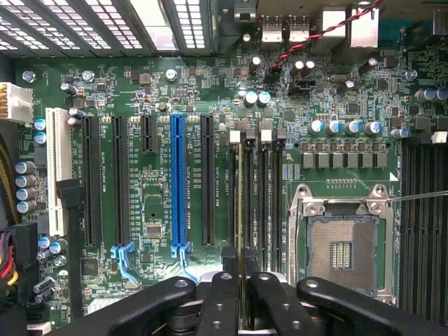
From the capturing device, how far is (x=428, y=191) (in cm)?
19.5

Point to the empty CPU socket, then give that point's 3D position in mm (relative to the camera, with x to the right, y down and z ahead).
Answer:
[343,245], at (86, 53, 197)

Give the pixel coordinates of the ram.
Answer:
[239, 211]

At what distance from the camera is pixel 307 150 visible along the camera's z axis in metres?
0.195

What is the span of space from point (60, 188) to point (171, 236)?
79 mm

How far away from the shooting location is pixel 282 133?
178mm

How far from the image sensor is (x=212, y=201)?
194mm

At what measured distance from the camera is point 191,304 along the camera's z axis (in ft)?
0.310

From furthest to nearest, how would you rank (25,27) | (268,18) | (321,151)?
(321,151) > (268,18) > (25,27)

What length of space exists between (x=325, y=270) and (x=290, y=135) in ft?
0.331

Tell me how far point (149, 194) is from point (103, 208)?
3.4 cm

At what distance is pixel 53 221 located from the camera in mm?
182

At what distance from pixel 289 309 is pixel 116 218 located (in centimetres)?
14.4

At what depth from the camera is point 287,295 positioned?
0.094 metres

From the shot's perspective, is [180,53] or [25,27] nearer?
[25,27]

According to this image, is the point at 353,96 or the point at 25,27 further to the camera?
the point at 353,96

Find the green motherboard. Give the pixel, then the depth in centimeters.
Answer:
(161,92), 19.4 centimeters

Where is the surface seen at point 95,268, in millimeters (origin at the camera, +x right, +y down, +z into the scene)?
(-92, 70, 198)

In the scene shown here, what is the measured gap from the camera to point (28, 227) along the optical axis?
0.613 feet

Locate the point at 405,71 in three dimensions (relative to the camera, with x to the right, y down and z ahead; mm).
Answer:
(131, -71, 195)
